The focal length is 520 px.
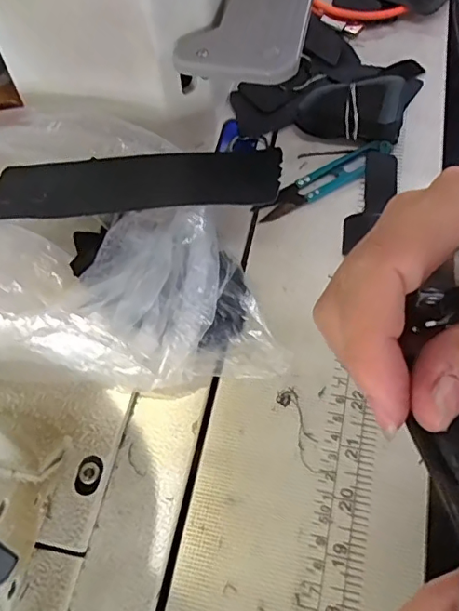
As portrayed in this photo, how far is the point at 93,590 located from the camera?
0.254m

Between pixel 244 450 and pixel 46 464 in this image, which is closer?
pixel 46 464

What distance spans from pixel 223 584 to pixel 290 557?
0.111ft

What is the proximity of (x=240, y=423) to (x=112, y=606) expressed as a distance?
103 mm

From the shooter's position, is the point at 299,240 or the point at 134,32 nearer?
the point at 134,32

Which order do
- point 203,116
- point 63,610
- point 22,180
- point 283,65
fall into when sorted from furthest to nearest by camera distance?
point 203,116, point 22,180, point 283,65, point 63,610

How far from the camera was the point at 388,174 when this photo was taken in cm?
33.5

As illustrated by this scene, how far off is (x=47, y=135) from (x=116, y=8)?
94 millimetres

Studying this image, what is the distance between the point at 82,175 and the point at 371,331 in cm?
23.8

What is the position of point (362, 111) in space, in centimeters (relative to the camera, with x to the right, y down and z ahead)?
(8.8, -12.8, 33.2)

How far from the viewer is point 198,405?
11.49 inches

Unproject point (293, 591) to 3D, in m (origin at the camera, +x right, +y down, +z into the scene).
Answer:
(0.030, 0.132, 0.246)

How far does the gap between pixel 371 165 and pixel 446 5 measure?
7.08 inches

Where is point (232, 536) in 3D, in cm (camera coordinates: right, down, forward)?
(0.2, 11.3, 26.1)

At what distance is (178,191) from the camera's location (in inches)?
11.77

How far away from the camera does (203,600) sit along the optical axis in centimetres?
25.0

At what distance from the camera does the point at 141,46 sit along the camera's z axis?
0.290 m

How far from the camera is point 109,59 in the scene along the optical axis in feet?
0.967

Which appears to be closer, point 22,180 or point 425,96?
point 22,180

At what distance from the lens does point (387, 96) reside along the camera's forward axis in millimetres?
333

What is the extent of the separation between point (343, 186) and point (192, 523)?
0.738 ft

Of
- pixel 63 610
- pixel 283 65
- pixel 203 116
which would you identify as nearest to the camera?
pixel 63 610

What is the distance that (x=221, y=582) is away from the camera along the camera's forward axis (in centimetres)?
25.2
